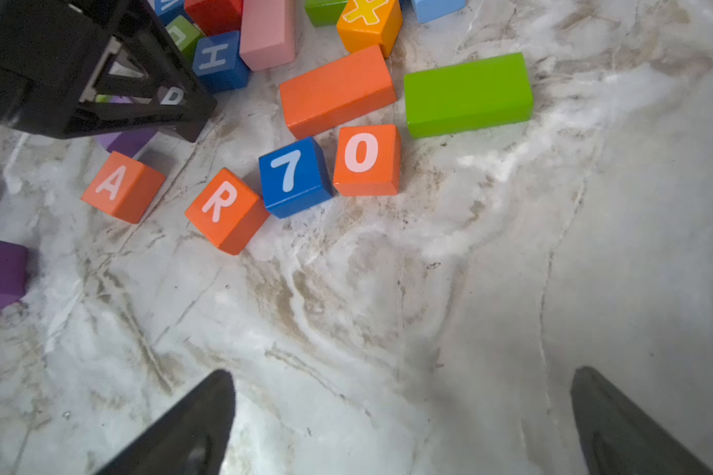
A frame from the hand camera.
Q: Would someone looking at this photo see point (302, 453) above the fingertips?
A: no
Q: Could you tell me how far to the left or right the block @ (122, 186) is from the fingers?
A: left 15.2 cm
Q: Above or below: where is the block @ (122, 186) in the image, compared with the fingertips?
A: above
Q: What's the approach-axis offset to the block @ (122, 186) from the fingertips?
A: 10.3 cm
